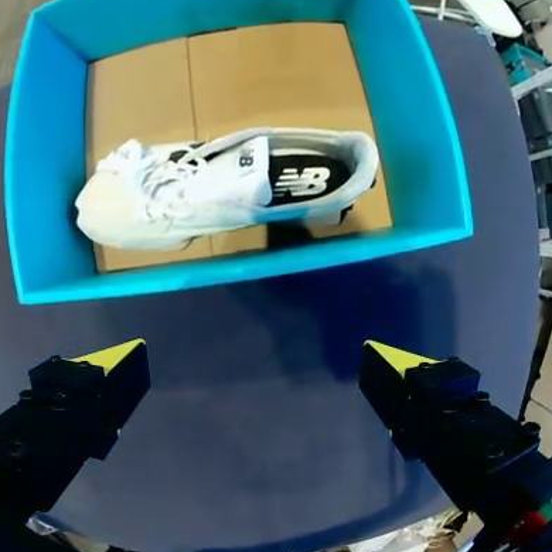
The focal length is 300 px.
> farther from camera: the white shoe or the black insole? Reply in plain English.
Looks like the black insole.
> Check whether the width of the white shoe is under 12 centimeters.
yes
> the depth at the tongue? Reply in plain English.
The depth is 21.2 centimeters.
